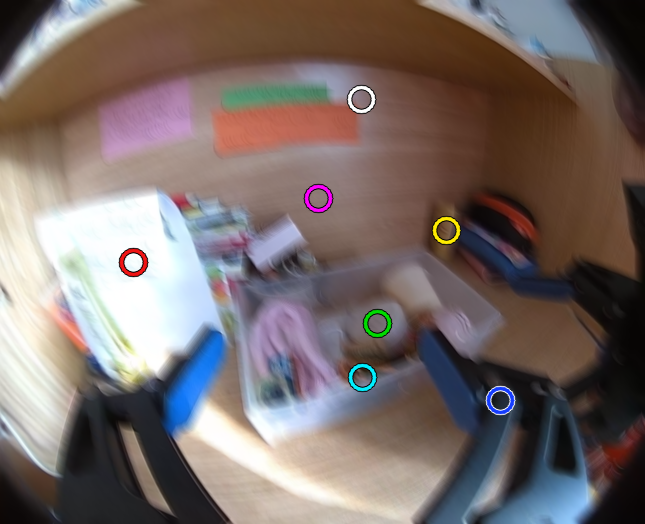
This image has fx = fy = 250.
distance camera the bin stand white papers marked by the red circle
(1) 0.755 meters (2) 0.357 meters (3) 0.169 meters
3
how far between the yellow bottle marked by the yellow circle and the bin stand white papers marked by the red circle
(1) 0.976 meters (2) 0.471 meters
2
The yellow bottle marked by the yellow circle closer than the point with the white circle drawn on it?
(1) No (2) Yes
1
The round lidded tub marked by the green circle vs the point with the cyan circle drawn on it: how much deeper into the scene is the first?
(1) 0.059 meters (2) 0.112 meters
1
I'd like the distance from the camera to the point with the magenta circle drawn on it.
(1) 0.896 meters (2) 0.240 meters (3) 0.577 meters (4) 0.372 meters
4
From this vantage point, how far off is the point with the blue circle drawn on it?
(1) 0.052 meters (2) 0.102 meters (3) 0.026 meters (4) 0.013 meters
1
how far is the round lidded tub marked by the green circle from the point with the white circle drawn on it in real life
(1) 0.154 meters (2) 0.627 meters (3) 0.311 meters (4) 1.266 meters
3
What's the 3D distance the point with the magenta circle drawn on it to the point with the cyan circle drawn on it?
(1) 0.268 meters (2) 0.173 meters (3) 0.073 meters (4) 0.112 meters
1
